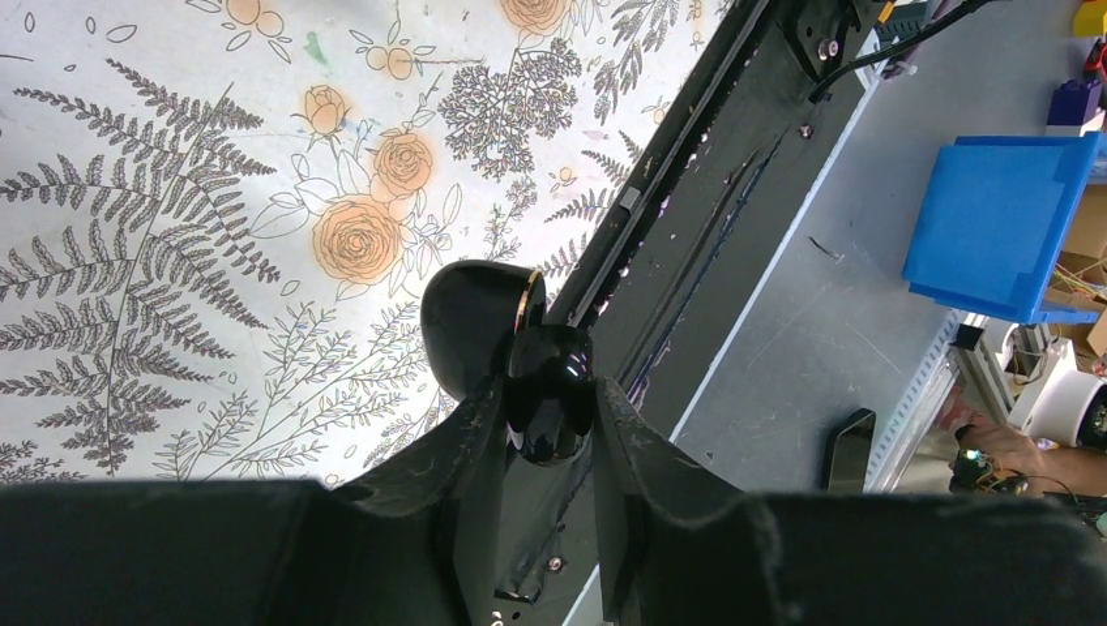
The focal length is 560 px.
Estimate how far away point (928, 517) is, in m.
0.033
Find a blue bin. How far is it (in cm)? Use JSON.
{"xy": [1008, 181], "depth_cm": 47.4}
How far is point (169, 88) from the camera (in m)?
0.203
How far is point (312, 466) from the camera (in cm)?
27.4
